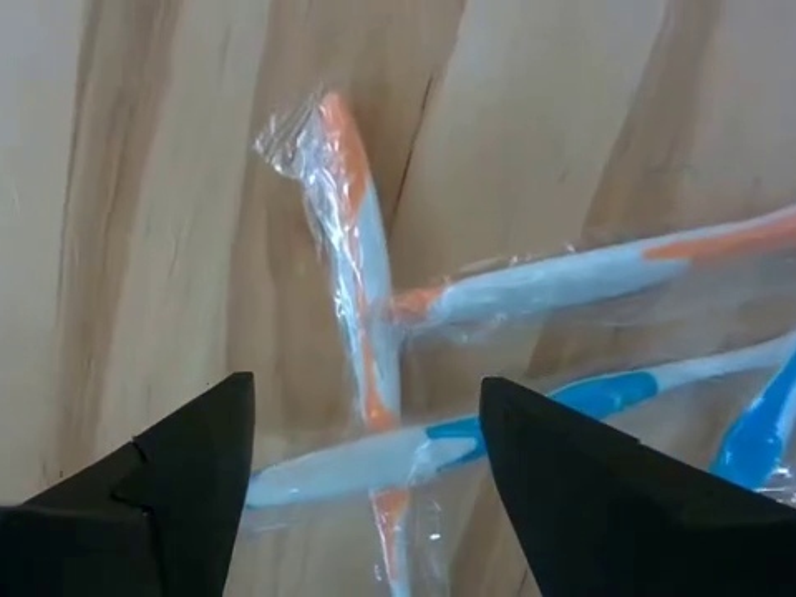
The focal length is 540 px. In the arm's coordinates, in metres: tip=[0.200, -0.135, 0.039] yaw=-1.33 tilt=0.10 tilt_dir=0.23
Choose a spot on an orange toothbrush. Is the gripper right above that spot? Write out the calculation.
Orange toothbrush: pixel (349, 249)
Where the gripper would land: (358, 344)
Gap right in the picture ≈ -0.003 m
Gap up in the picture ≈ 0.025 m
Picture right, in the arm's axes = (cos(yaw), sin(yaw)) = (cos(-1.33), sin(-1.33)) = (0.238, -0.971)
Picture up, in the arm's axes = (-sin(yaw), cos(yaw)) = (0.971, 0.238)
Move = gap right · picture right + gap up · picture up = -0.003 · (0.238, -0.971) + 0.025 · (0.971, 0.238) = (0.024, 0.009) m
Goal = tip + move = (0.200, -0.135) + (0.024, 0.009) = (0.224, -0.126) m
Length of the move = √(0.024² + 0.009²) = 0.026 m
Lined up (within 0.02 m)? 0.026 ≥ 0.02, so no
